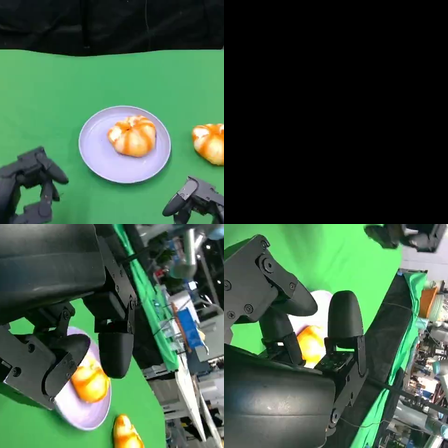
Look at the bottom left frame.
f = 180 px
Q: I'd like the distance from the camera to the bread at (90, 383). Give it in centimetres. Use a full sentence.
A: In this image, the depth of the bread at (90, 383) is roughly 33.4 cm.
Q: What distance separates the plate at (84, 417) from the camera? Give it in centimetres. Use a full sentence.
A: The z-distance from the camera to the plate at (84, 417) is 33.4 cm.
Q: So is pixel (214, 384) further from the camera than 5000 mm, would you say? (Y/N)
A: N
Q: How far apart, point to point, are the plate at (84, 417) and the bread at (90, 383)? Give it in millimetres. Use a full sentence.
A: The segment joining the plate at (84, 417) and the bread at (90, 383) has a length of 65 mm.
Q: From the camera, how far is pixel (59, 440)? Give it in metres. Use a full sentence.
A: The camera is separated from pixel (59, 440) by 0.270 m.
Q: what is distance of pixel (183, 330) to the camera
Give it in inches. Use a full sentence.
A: Seen from the camera, pixel (183, 330) lies at a depth of 42.0 in.
